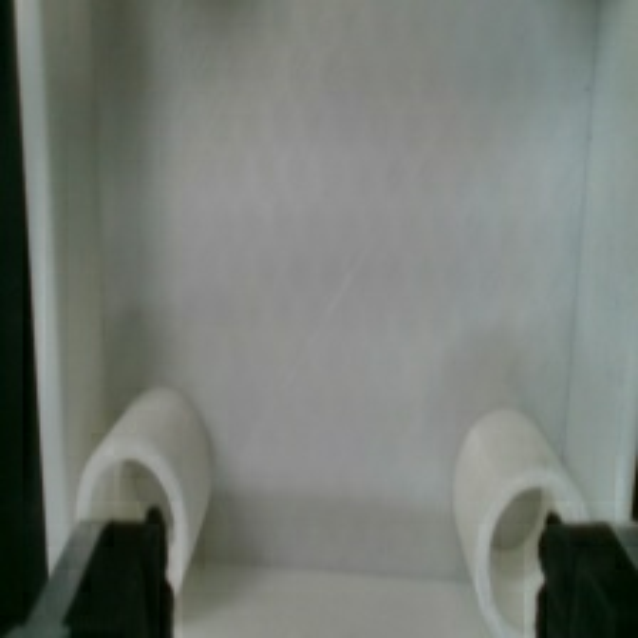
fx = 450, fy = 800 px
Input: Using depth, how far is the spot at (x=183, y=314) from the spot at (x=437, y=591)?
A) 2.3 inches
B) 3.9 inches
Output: B)
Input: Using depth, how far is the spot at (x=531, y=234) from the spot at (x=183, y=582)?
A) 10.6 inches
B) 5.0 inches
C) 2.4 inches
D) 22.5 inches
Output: B)
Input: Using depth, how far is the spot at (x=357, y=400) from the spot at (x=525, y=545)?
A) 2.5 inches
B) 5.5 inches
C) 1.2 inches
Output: A)
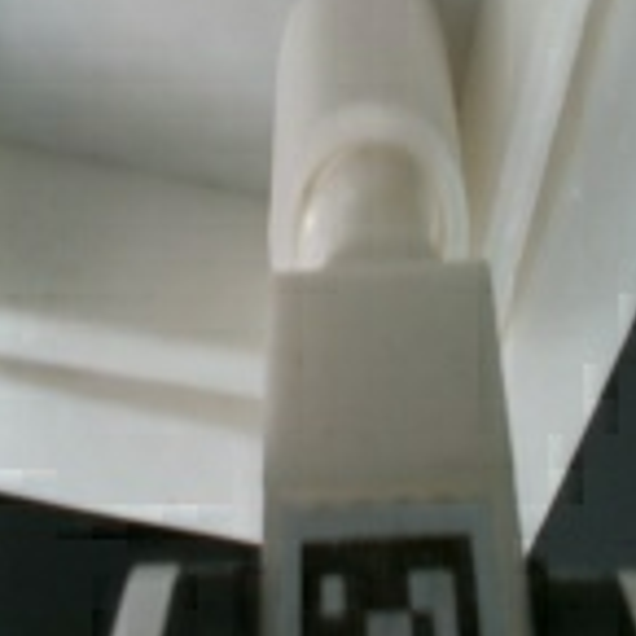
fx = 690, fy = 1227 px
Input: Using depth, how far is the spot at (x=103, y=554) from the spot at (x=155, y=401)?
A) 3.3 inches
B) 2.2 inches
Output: A)
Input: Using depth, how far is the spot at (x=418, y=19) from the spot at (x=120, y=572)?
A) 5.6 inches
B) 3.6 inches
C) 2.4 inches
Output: A)
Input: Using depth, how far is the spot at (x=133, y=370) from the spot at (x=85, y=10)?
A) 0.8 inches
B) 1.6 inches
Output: B)
